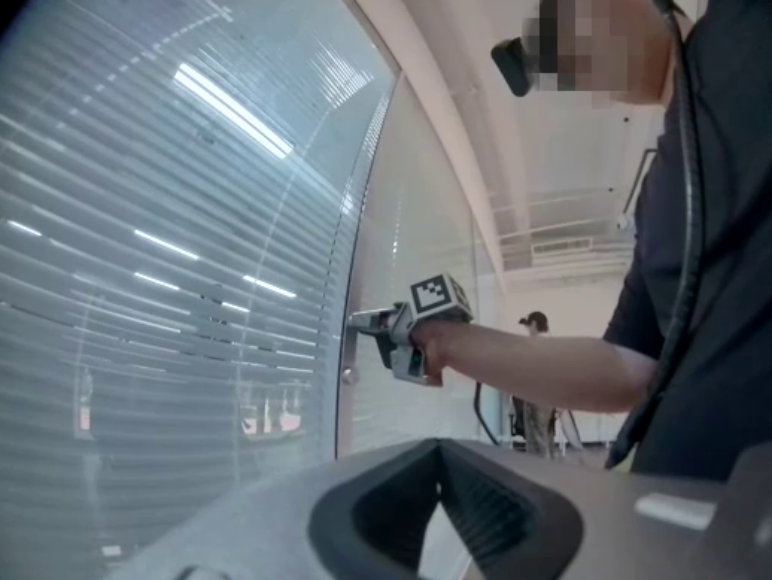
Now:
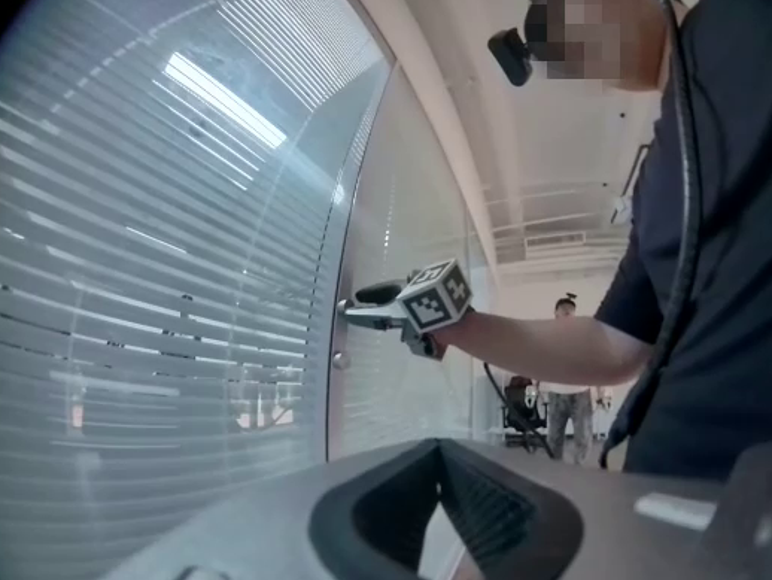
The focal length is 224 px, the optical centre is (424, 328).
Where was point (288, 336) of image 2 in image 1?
[298, 338]
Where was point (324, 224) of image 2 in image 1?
[334, 230]
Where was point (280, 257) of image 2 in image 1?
[291, 262]
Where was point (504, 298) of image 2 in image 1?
[510, 306]
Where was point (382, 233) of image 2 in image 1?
[390, 240]
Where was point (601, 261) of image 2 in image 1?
[608, 267]
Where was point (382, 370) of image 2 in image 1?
[389, 375]
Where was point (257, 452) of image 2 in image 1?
[263, 454]
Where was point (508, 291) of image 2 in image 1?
[515, 298]
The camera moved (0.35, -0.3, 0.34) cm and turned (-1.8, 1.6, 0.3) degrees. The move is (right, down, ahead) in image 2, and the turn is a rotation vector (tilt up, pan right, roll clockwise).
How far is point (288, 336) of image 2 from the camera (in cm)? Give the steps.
Same point in image 1: (298, 338)
Lens distortion: too large to triangulate
Depth ≈ 30.8 cm
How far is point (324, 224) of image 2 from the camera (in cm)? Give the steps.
Same point in image 1: (334, 230)
Lens distortion: too large to triangulate
Depth ≈ 37.6 cm
